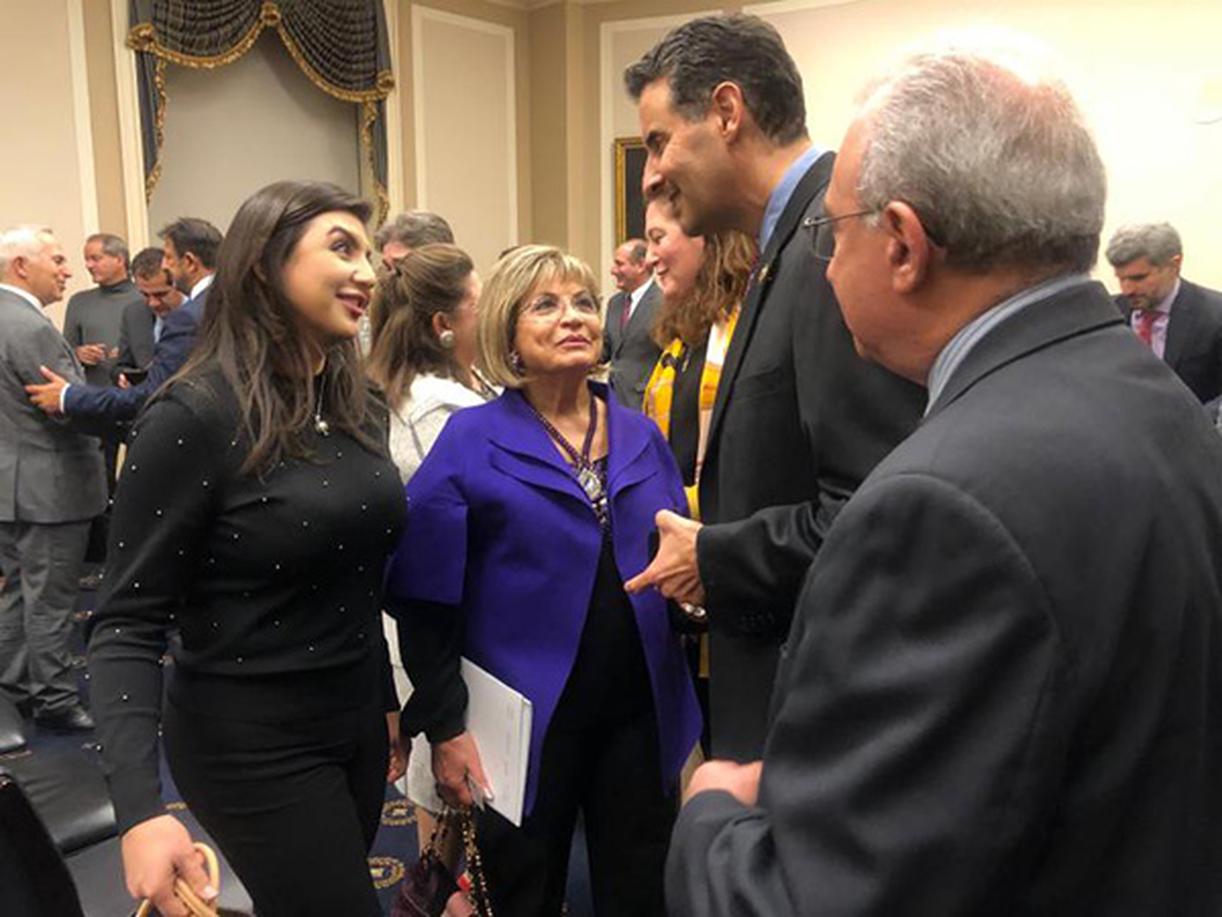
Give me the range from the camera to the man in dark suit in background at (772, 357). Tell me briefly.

About 7.7 feet from the camera.

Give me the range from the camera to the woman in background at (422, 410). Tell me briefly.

About 11.0 feet from the camera.

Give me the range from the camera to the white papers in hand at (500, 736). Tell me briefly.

About 9.0 feet from the camera.

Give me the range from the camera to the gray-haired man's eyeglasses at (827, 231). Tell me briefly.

About 6.5 feet from the camera.

